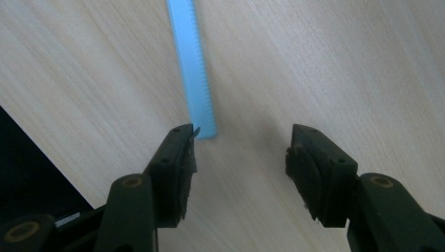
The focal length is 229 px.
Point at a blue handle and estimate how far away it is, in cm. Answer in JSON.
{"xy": [193, 68], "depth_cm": 11.7}
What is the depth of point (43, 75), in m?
0.12
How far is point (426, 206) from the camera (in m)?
0.14
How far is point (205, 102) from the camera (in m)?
0.12
